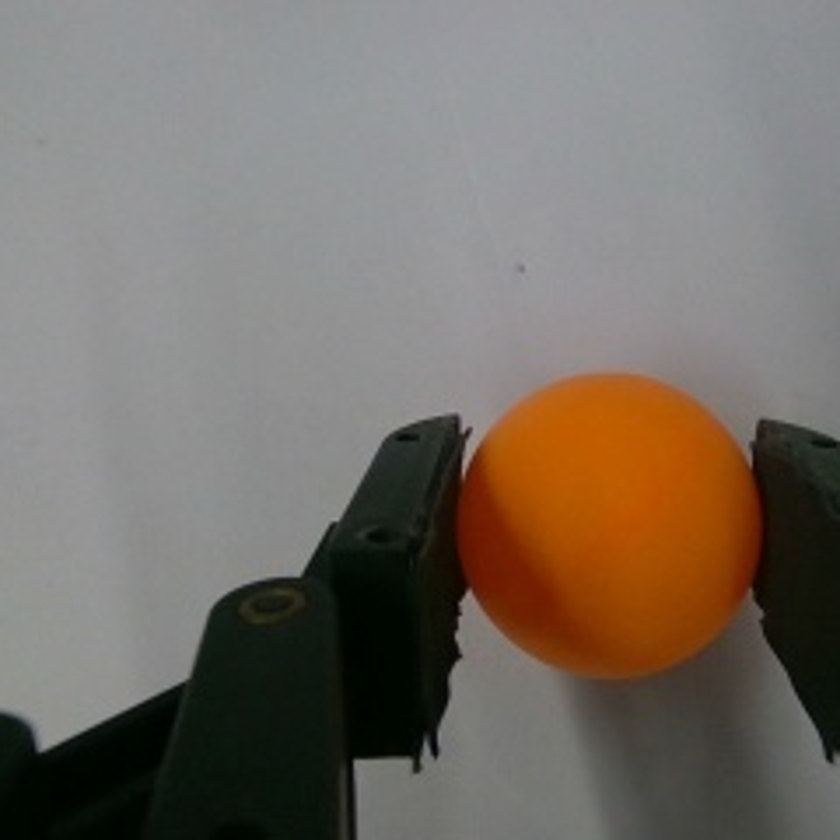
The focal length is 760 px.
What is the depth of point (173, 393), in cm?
14.2
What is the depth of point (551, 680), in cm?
12.5
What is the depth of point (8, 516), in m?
0.142
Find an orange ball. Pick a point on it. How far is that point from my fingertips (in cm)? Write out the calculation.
Where the fingertips would meet: at (591, 464), depth ≈ 11.2 cm
Orange ball: at (610, 526), depth ≈ 7.2 cm
Ahead = object depth - fingertip depth = 7.2 - 11.2 = -4.0 cm
Right of the fingertips ≈ -0.1 cm
Down from the fingertips ≈ 0.4 cm
Total distance = √(ahead² + right² + down²) = √((-4.0)² + (-0.1)² + 0.4²) = 4.0 cm
